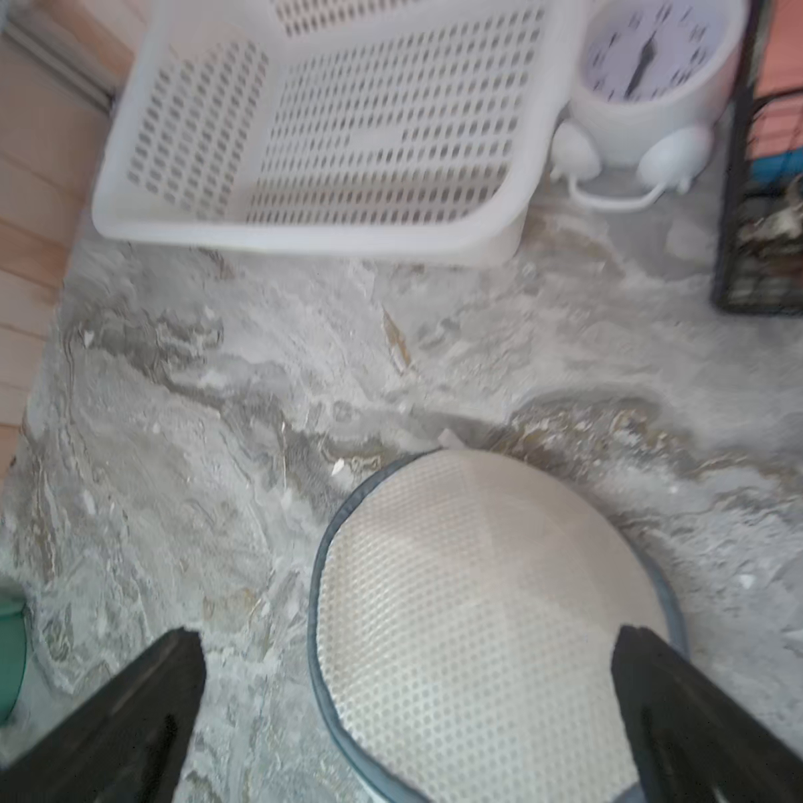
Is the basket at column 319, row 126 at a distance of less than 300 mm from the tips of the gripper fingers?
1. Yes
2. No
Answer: 2.
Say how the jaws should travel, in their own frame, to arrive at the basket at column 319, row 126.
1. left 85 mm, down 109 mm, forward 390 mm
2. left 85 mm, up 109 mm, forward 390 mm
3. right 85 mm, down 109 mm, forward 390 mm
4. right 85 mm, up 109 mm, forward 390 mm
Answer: 2.
